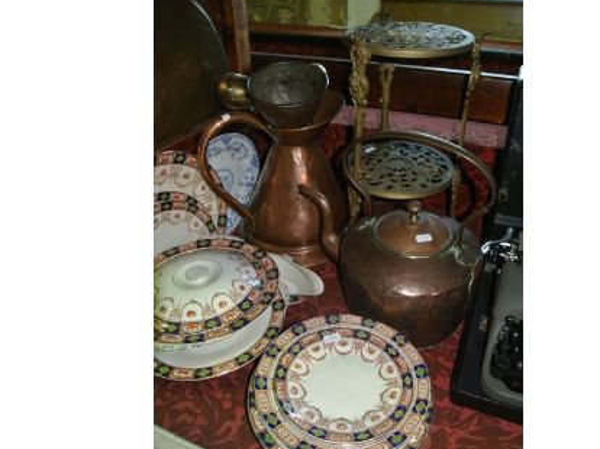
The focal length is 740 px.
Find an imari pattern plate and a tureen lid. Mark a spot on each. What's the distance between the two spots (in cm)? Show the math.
Imari pattern plate: at (226, 349), depth ≈ 109.7 cm
Tureen lid: at (210, 290), depth ≈ 103.5 cm
Gap across the image ≈ 9.5 cm
Depth gap = 109.7 - 103.5 = 6.2 cm
Total distance = √(gap across the image² + depth gap²) = √(9.5² + 6.2²) = 11.3 cm
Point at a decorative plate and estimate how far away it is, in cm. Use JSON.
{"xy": [336, 441], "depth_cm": 95.2}
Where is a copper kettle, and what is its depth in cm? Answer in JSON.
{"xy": [406, 255], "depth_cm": 106.8}
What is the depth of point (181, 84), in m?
1.000
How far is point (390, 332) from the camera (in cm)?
107.2
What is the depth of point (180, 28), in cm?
99.8
